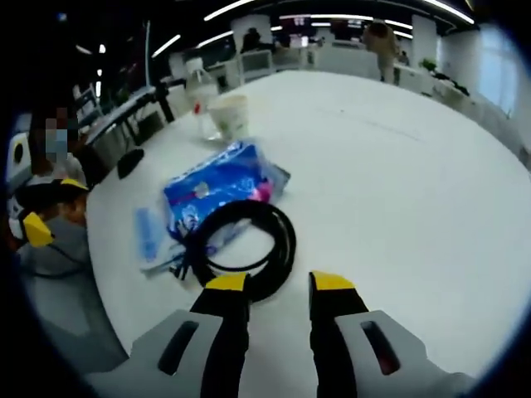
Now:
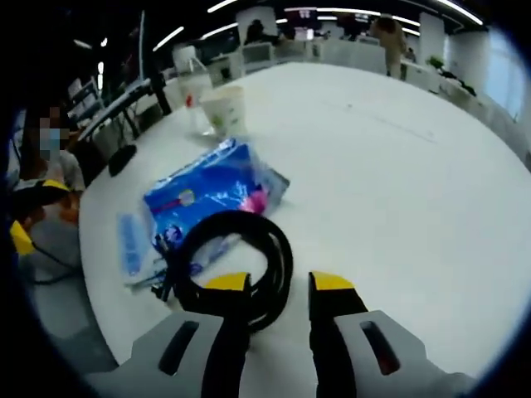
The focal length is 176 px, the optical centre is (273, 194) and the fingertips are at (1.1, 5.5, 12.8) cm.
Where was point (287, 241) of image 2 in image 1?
[291, 225]
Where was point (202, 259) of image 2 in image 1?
[216, 242]
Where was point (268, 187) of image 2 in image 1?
[273, 180]
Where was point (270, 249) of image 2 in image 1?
[277, 231]
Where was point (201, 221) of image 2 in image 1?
[214, 211]
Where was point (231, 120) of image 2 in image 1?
[237, 126]
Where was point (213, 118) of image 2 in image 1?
[220, 124]
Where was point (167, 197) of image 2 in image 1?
[184, 189]
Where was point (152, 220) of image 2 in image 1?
[169, 210]
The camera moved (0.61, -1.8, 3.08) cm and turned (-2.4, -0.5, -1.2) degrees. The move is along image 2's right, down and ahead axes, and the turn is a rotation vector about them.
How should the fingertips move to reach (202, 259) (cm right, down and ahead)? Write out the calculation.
Match in image 1: (216, 242)
Lens distortion: too large to triangulate
Depth by eye ≈ 14.3 cm
Right of the camera ≈ -6.5 cm
Down from the camera ≈ 6.0 cm
From the fingertips = (right, down, depth) - fingertips = (-6.5, 6.0, 14.3) - (1.1, 5.5, 12.8) = (-7.6, 0.5, 1.5) cm
Would closing now pinch that exact spot? no
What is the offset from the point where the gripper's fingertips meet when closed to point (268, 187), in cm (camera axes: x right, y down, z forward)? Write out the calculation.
Match in image 1: (273, 180)
Lens distortion: too large to triangulate
Depth by eye ≈ 16.5 cm
Right of the camera = (x - centre x) * depth / focal length = (268 - 273) * 16.5 / 176 = -0.5 cm
Down from the camera = (y - centre y) * depth / focal length = (187 - 194) * 16.5 / 176 = -0.7 cm
From the fingertips = (right, down, depth) - fingertips = (-0.5, -0.7, 16.5) - (1.1, 5.5, 12.8) = (-1.6, -6.2, 3.7) cm
Would closing now pinch that exact spot? no
